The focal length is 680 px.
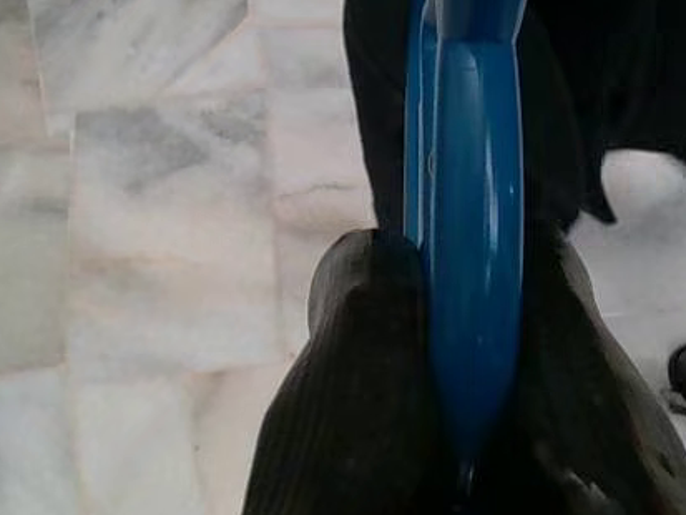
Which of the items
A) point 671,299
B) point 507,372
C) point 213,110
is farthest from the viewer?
point 213,110

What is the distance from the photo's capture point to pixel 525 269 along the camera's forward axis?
0.073 meters

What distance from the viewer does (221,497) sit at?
78.3cm

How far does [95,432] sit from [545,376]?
2.739 feet

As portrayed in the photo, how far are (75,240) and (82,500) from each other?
0.308m

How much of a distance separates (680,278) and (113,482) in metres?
0.688

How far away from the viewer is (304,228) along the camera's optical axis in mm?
818

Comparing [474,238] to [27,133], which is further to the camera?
[27,133]

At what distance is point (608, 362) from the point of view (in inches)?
2.43

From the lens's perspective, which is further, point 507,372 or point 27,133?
point 27,133

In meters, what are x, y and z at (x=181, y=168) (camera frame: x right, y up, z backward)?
(-0.202, 0.113, -0.859)

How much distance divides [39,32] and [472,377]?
1.019 m

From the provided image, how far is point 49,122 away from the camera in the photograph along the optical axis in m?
0.903

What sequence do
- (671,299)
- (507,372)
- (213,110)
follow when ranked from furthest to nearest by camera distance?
(213,110) > (671,299) > (507,372)

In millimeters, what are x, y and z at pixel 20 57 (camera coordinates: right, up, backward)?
(-436, 273, -928)

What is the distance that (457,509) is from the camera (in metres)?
0.065

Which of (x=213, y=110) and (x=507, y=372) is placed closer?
(x=507, y=372)

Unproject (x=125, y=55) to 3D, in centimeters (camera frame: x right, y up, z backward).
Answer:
(-28.9, 27.0, -90.3)

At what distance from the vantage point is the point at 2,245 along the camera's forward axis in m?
0.880

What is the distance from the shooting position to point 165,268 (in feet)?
2.749

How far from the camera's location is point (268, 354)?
2.619 ft

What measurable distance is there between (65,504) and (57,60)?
56.2cm

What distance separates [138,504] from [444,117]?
2.681 ft
